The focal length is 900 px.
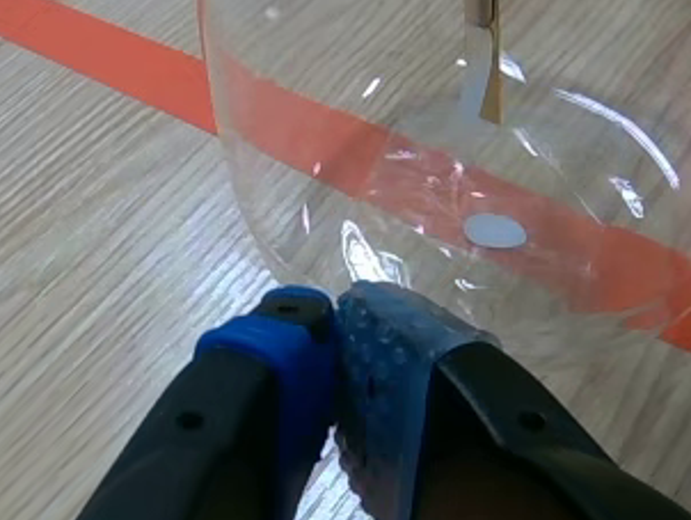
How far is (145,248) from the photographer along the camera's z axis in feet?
0.643

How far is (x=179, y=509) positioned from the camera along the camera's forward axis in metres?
0.075

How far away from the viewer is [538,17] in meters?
0.226

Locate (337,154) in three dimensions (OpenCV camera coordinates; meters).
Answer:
(-0.002, -0.024, 0.204)

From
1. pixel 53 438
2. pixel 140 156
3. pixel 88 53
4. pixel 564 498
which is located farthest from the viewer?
pixel 88 53

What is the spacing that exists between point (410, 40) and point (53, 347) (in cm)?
11.4

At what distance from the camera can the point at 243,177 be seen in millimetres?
205

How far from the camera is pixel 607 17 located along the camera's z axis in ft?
0.728

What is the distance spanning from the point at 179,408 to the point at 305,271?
0.295 ft

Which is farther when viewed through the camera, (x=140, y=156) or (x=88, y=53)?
(x=88, y=53)

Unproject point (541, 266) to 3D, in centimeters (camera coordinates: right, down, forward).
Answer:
(3.7, 0.1, 17.6)

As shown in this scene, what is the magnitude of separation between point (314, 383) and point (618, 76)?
0.126m

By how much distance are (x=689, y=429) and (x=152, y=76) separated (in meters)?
0.156

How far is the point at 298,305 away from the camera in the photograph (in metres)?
0.121

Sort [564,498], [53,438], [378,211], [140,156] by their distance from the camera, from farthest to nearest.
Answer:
1. [140,156]
2. [378,211]
3. [53,438]
4. [564,498]

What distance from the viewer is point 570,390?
0.523 feet

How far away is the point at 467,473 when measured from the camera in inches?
3.72

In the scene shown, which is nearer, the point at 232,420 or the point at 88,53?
the point at 232,420

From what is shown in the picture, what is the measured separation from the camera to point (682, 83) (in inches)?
8.03

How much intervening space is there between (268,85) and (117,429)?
9.6cm

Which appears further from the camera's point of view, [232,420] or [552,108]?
[552,108]

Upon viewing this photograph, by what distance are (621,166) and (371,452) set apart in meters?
0.101

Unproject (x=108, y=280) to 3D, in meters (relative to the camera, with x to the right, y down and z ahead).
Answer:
(-0.051, 0.005, 0.191)
